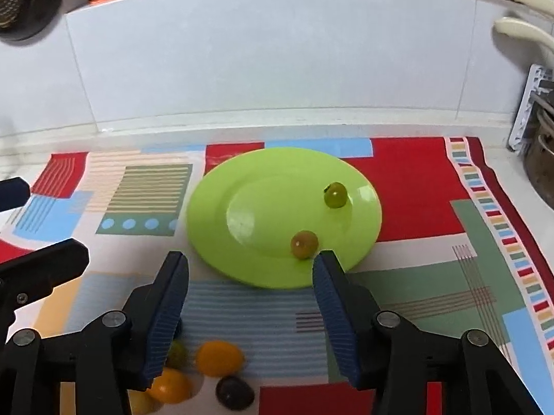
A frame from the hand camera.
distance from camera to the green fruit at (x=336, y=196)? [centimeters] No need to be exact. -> About 35 cm
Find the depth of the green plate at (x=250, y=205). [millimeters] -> About 374 mm
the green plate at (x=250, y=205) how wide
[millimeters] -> About 212 mm
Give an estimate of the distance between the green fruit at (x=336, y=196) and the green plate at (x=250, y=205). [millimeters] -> About 101 mm
